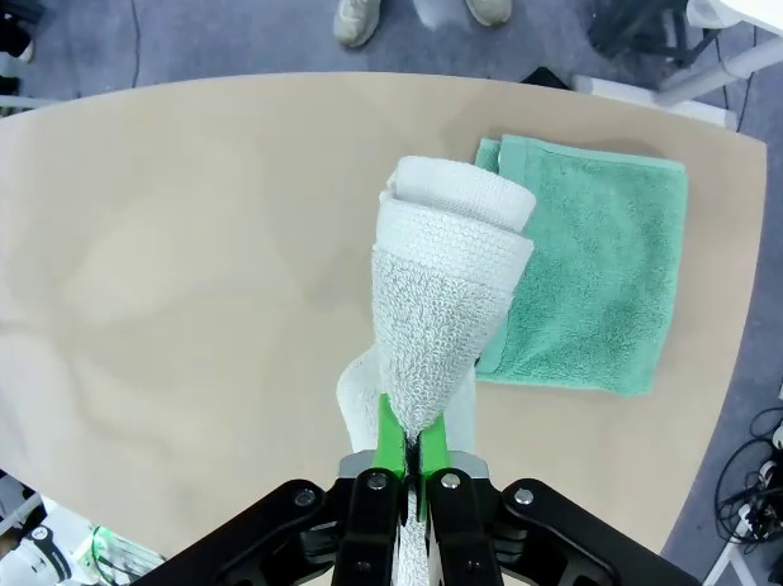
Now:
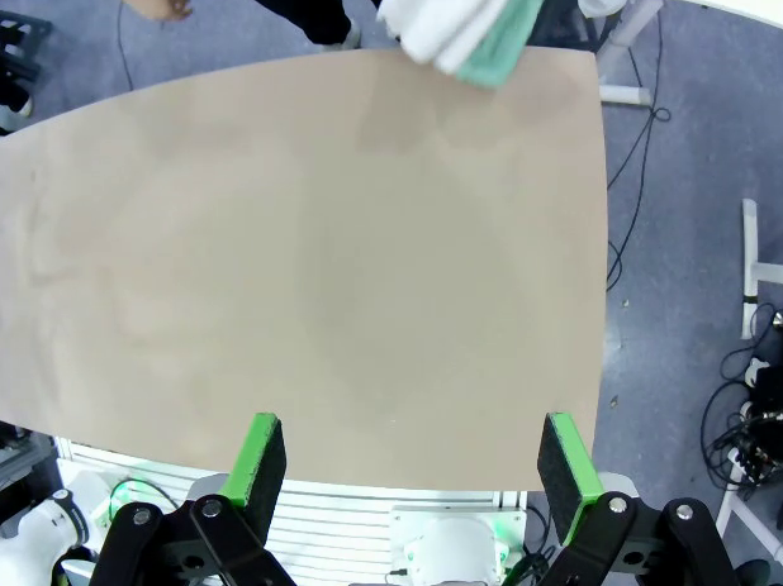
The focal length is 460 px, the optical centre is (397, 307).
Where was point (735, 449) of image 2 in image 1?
[747, 506]
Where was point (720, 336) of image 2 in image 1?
[758, 392]
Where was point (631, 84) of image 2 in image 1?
[718, 104]
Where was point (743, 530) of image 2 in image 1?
[735, 582]
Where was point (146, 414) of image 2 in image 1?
[122, 502]
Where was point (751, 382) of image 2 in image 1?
[778, 445]
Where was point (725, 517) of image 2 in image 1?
[721, 566]
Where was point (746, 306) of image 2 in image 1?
out of view
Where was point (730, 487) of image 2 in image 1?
[733, 540]
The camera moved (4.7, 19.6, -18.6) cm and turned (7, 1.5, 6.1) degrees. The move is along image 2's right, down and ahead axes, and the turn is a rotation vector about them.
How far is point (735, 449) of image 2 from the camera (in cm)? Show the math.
In image 1: (747, 506)
Lens distortion: too large to triangulate
Depth by eye ≈ 134.0 cm
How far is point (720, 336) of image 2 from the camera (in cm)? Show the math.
In image 1: (758, 392)
Lens distortion: too large to triangulate
Depth by eye ≈ 135.6 cm
